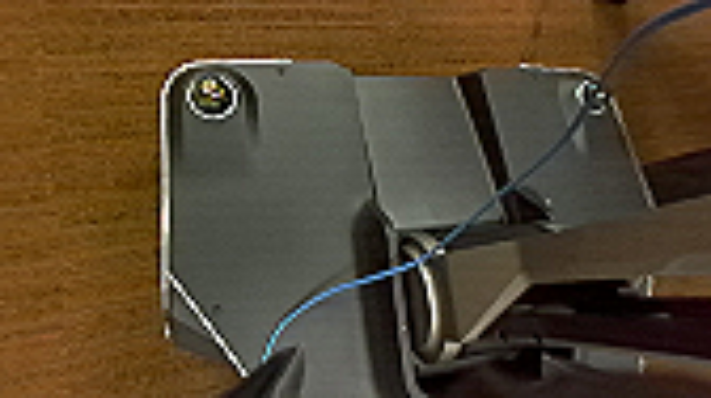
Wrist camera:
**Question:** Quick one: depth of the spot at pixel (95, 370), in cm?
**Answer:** about 61.9cm

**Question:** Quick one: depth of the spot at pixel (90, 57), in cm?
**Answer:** about 66.4cm

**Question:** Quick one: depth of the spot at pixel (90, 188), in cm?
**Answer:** about 61.9cm

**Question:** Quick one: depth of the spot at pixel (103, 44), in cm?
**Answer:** about 67.1cm

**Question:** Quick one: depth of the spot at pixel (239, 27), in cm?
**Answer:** about 72.9cm

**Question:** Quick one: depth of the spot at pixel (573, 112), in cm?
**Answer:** about 57.6cm

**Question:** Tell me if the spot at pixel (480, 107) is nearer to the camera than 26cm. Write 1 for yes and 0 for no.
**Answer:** 0

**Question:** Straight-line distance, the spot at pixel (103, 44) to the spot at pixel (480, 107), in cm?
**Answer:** about 64.7cm

